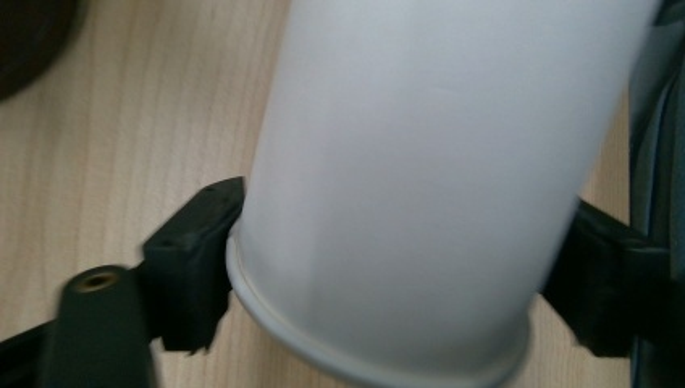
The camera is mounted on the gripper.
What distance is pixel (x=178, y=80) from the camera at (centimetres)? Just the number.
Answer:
14.7
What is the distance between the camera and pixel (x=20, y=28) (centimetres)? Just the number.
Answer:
13.0
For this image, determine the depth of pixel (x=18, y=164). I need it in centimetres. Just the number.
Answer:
13.4
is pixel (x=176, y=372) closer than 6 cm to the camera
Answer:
No.
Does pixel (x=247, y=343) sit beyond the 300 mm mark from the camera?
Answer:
No.
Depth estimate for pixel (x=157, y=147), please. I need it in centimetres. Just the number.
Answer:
14.2
